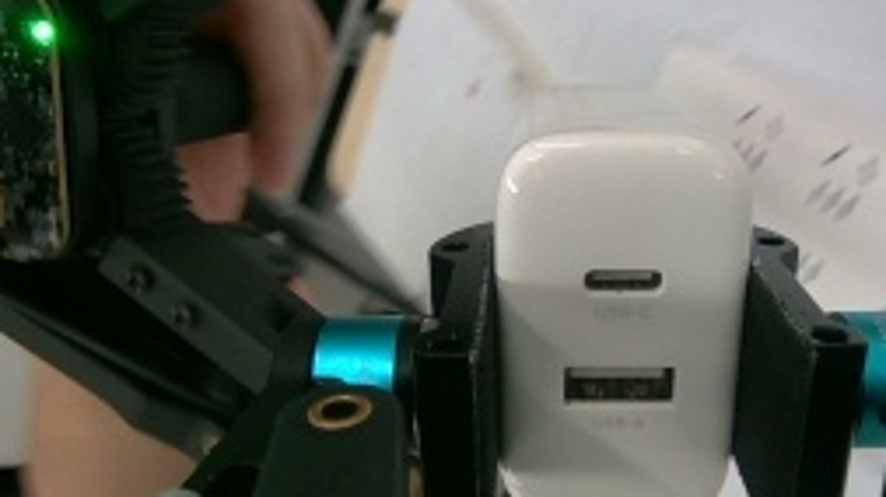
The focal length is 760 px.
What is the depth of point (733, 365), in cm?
9.7
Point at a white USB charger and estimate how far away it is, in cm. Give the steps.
Location: (621, 225)
Edges: (502, 320), (740, 320)
Apparent span = 740 - 502 = 238 px
Actual span ≈ 2.9 cm
Distance = focal length · actual span / apparent span = 760 · 2.9 / 238 = 9.3 cm
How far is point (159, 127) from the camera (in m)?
0.14
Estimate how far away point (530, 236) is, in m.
0.09
